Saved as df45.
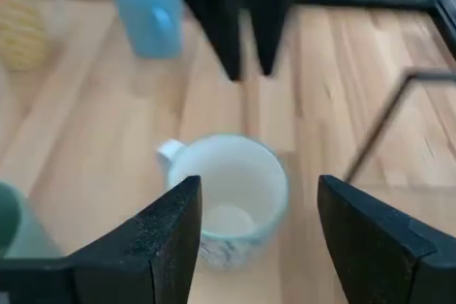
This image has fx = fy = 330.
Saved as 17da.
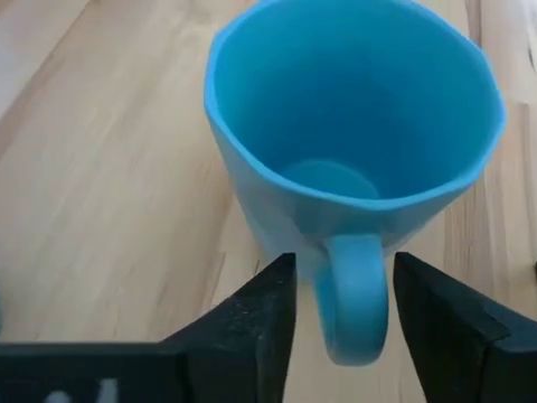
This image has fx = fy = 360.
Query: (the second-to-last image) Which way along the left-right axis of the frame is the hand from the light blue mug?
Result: right
